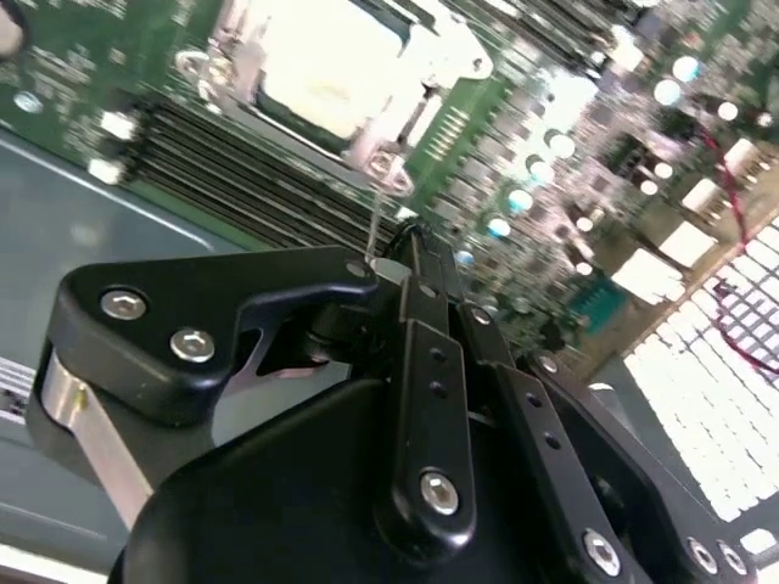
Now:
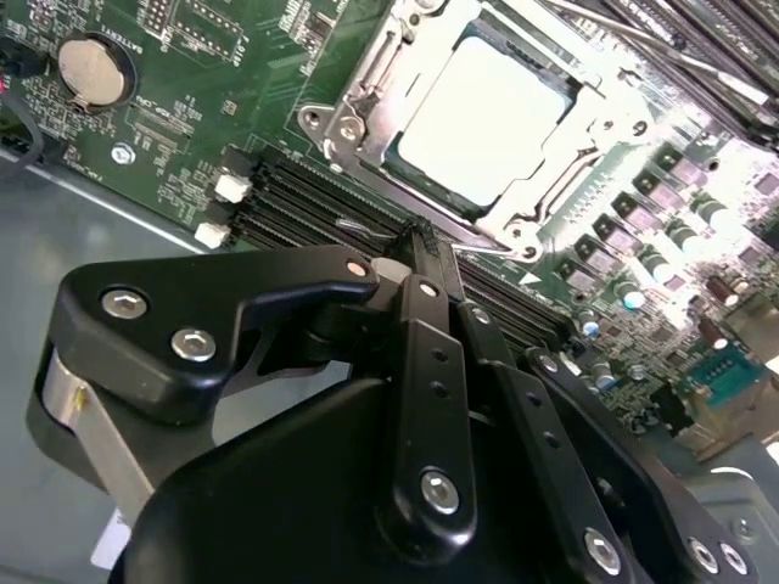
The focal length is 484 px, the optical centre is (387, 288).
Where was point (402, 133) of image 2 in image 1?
[265, 72]
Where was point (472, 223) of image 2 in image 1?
[342, 157]
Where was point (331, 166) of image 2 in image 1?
[210, 107]
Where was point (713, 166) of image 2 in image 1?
[550, 98]
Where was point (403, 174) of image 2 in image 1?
[274, 113]
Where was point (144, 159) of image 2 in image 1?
[47, 107]
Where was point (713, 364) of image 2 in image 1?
[588, 294]
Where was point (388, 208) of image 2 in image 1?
[266, 146]
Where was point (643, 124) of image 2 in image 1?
[481, 60]
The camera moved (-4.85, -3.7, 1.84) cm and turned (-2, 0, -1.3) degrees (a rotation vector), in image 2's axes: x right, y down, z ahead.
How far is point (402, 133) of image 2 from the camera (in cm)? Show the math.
Same point in image 1: (265, 72)
Lens distortion: small
Corrected for the turn = (265, 72) rotated by (2, 0, 1.3) degrees = (268, 49)
Shift in x = 268 - 402 = -134 px
Pixels from centre = 268 - 387 = -119 px
Depth = (focal length * move right - pixels from centre * move ahead) / shift = (484 * (-4.85) - (-119) * 1.84) / (-134) = (-2347.4 - (-218.96)) / (-134) = -2128.44 / (-134) = 15.9 cm
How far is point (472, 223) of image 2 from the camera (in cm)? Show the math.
Same point in image 1: (342, 157)
Lens distortion: small
Corrected for the turn = (342, 157) rotated by (2, 0, 1.3) degrees = (345, 138)
Shift in x = 345 - 472 = -127 px
Pixels from centre = 345 - 387 = -42 px
Depth = (focal length * move right - pixels from centre * move ahead) / shift = (484 * (-4.85) - (-42) * 1.84) / (-127) = (-2347.4 - (-77.28)) / (-127) = -2270.12 / (-127) = 17.9 cm
